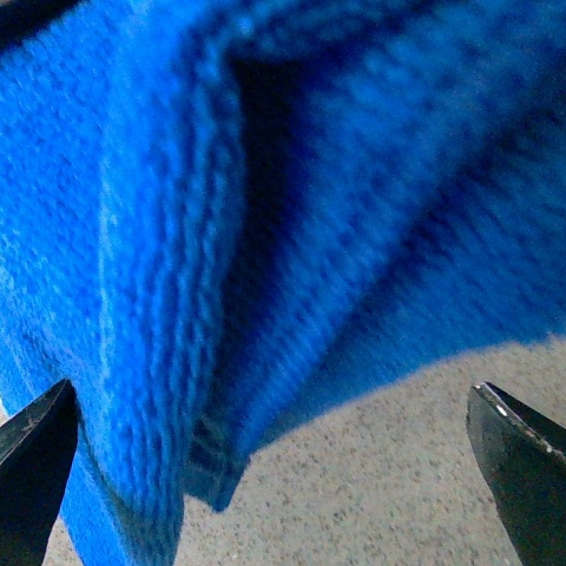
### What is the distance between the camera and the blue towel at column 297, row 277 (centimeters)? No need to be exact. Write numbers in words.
six centimetres

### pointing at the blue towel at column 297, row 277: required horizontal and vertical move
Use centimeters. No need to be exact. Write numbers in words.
zero centimetres to the right, four centimetres up

